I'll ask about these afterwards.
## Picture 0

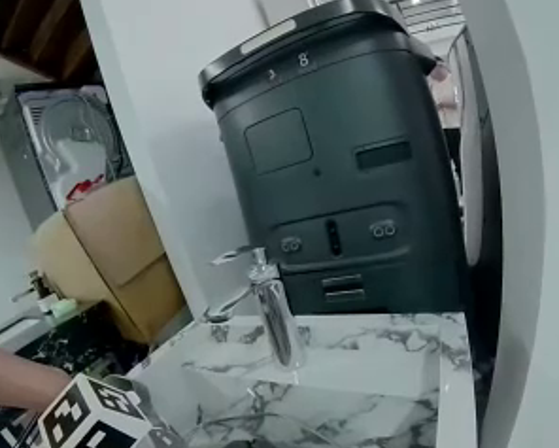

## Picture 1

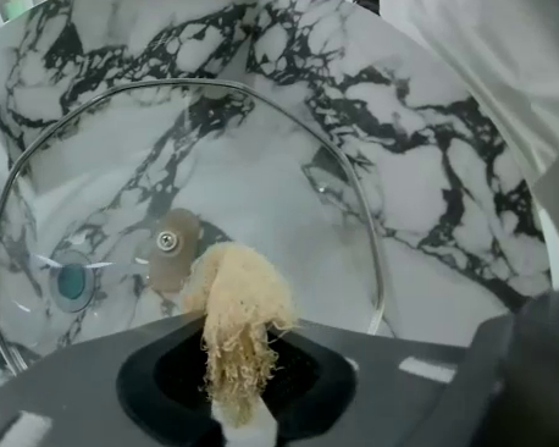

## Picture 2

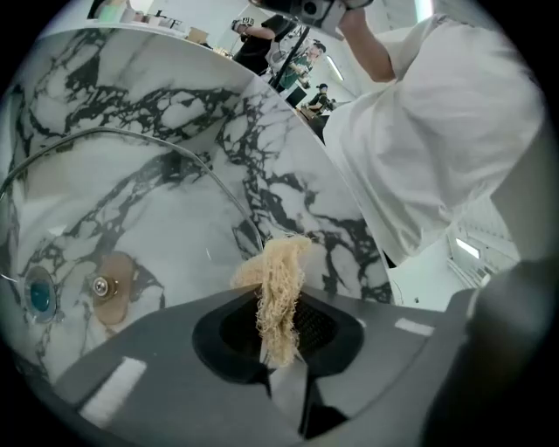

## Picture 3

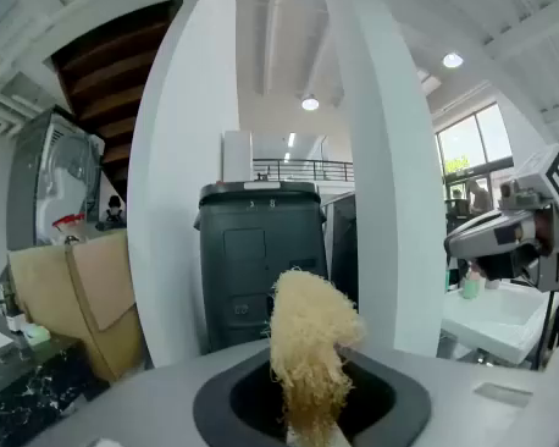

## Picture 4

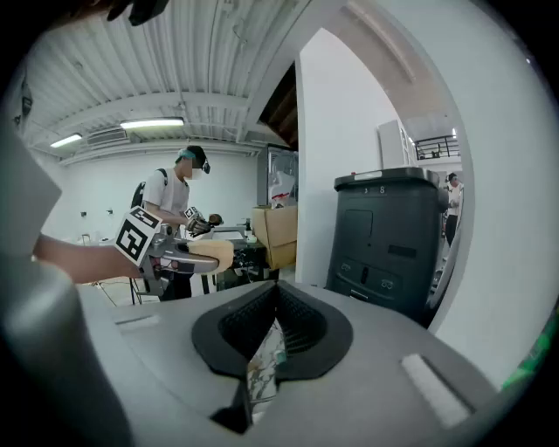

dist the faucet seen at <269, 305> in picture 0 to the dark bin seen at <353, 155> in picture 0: 428 mm.
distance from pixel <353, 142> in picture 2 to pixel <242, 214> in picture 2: 220 mm.
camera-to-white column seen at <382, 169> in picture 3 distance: 491 mm.
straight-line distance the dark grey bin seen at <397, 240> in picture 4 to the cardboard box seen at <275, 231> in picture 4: 710 mm.
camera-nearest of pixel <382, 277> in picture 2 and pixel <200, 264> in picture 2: Pixel <382, 277> in picture 2.
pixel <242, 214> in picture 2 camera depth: 169 mm.
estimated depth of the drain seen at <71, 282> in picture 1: 98 mm.
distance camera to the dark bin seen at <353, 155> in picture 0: 643 mm.
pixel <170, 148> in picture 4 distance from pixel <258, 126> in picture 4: 2171 mm.
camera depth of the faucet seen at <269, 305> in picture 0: 345 mm.
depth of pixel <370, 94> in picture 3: 515 mm.
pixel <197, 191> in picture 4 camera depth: 2914 mm.
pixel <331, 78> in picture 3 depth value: 4116 mm.
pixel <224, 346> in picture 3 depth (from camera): 670 mm.
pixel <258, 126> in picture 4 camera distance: 2151 mm.
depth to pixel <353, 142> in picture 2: 188 mm.
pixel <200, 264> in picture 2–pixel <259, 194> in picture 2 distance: 113 mm.
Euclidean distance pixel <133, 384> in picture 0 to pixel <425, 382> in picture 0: 333 mm.
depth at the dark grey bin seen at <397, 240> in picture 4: 430 mm.
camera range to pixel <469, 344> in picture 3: 317 mm.
